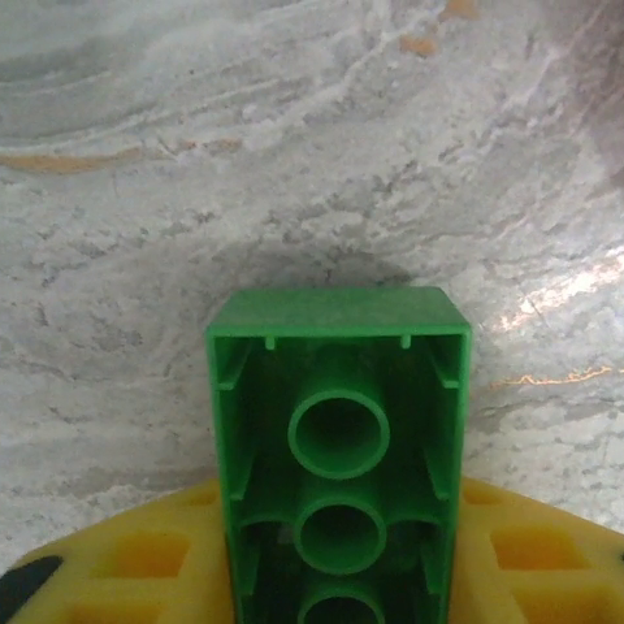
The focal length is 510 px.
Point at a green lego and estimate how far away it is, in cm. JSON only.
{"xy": [339, 384], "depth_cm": 6.7}
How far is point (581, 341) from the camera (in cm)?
8.5
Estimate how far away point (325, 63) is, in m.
0.072
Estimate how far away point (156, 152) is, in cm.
7.6
